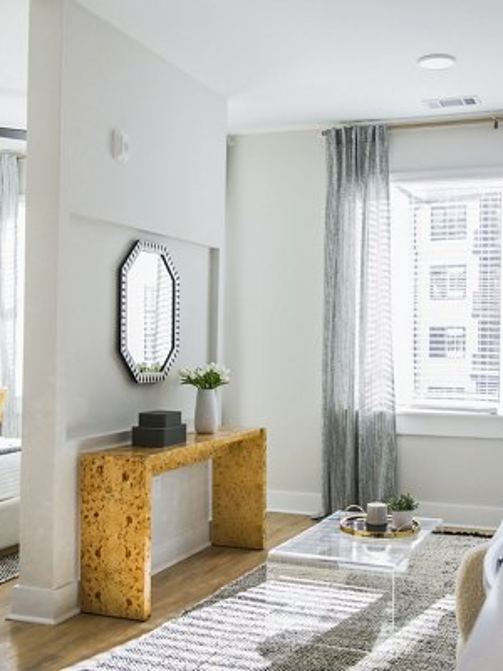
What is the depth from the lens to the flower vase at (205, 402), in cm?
439.5
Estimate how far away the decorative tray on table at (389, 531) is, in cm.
359.6
